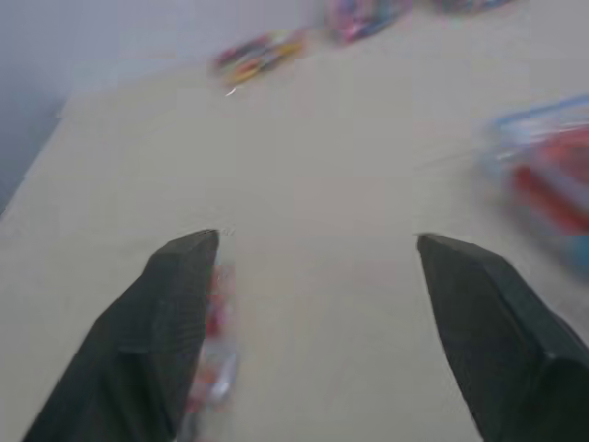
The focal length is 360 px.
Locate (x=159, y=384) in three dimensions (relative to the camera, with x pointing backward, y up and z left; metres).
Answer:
(-0.062, -0.028, 0.023)

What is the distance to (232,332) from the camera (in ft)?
0.804

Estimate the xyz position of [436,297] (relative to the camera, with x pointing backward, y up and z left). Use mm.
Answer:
(-92, -19, -36)

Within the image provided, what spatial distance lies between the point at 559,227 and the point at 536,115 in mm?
165

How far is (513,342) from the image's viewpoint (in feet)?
0.205

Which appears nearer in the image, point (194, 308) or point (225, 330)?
point (194, 308)

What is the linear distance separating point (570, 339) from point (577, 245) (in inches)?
7.42

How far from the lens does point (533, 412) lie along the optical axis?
61 millimetres

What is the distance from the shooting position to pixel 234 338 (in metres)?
0.242

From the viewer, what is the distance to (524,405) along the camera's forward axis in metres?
0.061

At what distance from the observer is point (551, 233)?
22.5 centimetres

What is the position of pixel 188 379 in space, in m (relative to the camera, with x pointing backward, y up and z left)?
(-0.076, -0.033, 0.022)

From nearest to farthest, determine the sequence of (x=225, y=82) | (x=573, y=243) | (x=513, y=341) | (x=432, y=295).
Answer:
(x=513, y=341) < (x=432, y=295) < (x=573, y=243) < (x=225, y=82)

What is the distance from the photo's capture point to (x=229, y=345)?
0.238 m

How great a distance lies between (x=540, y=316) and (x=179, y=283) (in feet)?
0.220

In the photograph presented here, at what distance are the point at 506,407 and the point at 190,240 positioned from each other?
7.6cm

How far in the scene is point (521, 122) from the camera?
0.330 meters

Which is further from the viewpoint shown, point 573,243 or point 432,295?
point 573,243

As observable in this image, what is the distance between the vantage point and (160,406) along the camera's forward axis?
64 mm

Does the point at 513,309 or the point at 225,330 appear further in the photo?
the point at 225,330

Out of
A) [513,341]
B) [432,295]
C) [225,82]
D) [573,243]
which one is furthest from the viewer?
[225,82]

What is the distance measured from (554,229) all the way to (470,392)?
19.5 centimetres
